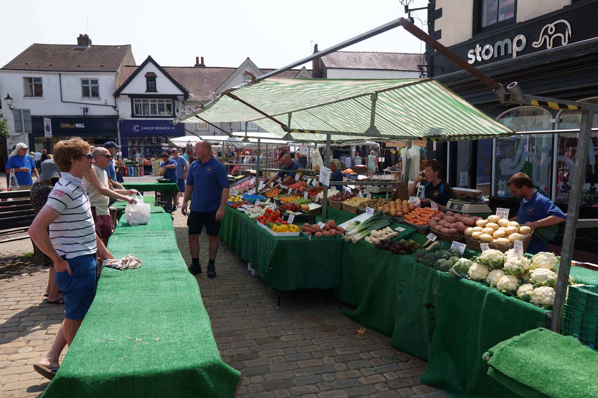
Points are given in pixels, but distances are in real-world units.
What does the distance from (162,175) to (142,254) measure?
404 inches

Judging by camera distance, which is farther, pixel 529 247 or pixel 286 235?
pixel 286 235

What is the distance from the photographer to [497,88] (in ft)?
8.63

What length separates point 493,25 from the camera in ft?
29.1

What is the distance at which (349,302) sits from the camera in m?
5.40

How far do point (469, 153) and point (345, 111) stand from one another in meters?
4.72

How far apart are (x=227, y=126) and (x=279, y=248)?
107 feet

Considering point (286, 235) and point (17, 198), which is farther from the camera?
point (17, 198)

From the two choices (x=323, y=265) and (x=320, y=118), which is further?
(x=320, y=118)

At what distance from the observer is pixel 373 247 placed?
16.2 feet

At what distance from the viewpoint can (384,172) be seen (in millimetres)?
28797

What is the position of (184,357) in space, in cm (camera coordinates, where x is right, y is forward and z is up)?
(-58, 216, -80)

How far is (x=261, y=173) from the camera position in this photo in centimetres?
1609

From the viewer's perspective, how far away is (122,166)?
93.5 feet

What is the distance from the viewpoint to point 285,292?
616 centimetres

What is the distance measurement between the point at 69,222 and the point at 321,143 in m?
9.30

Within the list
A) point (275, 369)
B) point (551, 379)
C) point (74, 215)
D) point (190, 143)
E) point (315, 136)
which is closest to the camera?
point (551, 379)

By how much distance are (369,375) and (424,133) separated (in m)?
4.21

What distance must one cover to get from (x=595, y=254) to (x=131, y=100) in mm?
35150

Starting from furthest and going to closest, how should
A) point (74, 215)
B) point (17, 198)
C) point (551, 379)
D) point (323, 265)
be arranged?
1. point (17, 198)
2. point (323, 265)
3. point (74, 215)
4. point (551, 379)

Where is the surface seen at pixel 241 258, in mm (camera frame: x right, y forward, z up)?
(-1074, 8008, -1118)

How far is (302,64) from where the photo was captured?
3393 mm

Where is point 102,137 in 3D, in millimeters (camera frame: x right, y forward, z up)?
(-16042, 34875, 5058)
